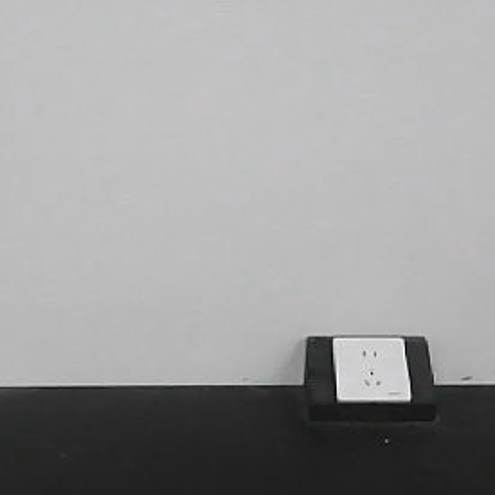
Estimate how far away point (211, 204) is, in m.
1.009
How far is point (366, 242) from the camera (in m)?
1.028
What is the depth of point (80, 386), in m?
1.094
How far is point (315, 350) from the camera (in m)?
1.071
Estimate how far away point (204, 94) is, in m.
0.957
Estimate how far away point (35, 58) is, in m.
0.939
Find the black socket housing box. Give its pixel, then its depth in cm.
(348, 378), 102.6 cm
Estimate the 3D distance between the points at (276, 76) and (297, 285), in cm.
24.1
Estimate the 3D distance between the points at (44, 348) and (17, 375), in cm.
5.0
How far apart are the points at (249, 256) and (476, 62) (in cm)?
32.6
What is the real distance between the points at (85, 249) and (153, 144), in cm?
14.4
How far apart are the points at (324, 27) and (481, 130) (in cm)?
20.7
